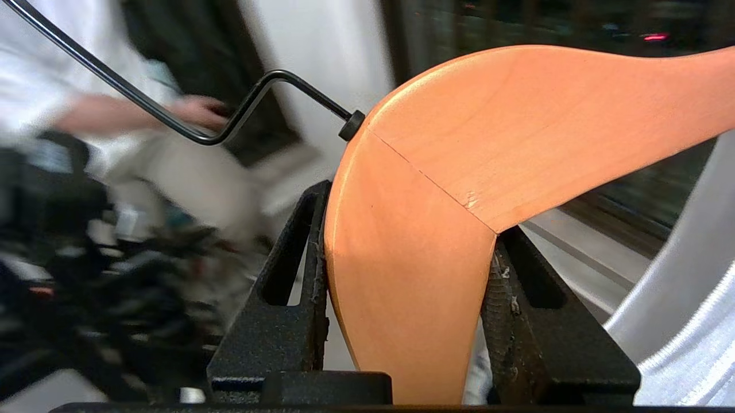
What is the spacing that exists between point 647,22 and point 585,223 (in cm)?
53.9

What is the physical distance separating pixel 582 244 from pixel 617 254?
0.279 feet

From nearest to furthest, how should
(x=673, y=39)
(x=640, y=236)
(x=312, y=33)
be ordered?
1. (x=673, y=39)
2. (x=640, y=236)
3. (x=312, y=33)

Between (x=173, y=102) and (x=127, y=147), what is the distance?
0.185m

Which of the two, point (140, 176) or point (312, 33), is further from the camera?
point (312, 33)

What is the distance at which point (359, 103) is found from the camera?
1.707 meters

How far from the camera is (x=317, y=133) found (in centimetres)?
169.8

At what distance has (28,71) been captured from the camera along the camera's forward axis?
0.802 meters

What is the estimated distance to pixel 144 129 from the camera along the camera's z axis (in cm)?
98.6

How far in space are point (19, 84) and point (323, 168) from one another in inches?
44.81

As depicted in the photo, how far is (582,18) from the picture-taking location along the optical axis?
0.805 m

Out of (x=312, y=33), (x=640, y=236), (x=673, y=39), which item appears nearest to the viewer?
(x=673, y=39)

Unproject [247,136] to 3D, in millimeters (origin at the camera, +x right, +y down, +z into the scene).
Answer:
(-529, -310, 1631)

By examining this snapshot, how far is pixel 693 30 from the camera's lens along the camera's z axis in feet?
2.162

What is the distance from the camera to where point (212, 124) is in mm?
1080

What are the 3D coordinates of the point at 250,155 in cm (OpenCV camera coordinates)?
(-52.3, -23.3, 166.2)

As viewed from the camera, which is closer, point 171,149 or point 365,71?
point 171,149

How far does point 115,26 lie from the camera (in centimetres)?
98.9

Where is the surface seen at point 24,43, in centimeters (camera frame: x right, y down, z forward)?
(-75.7, -36.2, 82.2)

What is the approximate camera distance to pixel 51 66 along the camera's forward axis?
2.840 ft

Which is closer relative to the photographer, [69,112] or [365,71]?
[69,112]

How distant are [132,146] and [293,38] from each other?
762 millimetres

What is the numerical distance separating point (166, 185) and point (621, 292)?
126.6 centimetres
